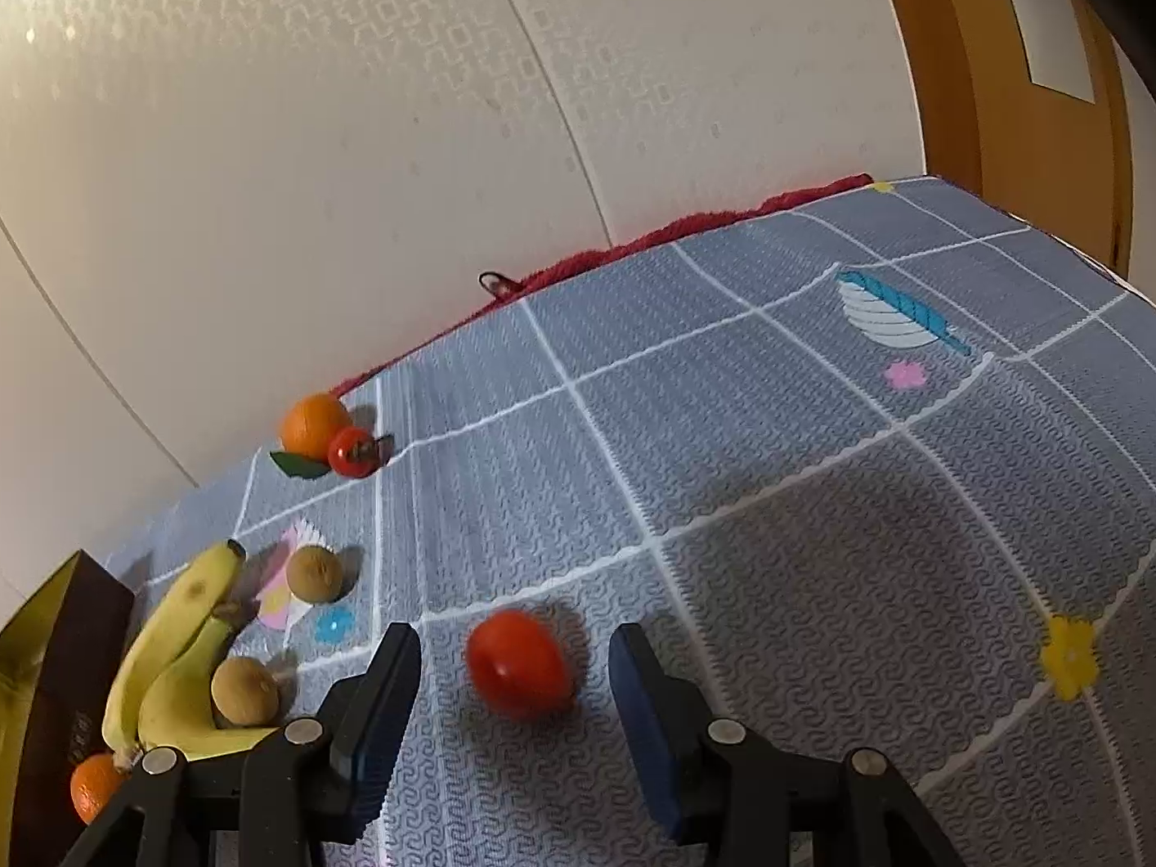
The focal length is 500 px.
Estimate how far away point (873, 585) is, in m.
0.118
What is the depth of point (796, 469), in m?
0.156
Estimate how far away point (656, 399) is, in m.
0.207
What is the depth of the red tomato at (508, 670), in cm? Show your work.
Real size ≈ 2.4 cm
Edges: (475, 688), (557, 646)
Size in pixels = √((557 - 475)² + (688 - 646)²) = 92 px
Depth = focal length · real size / size in pixels = 500 · 2.4 / 92 = 13.0 cm
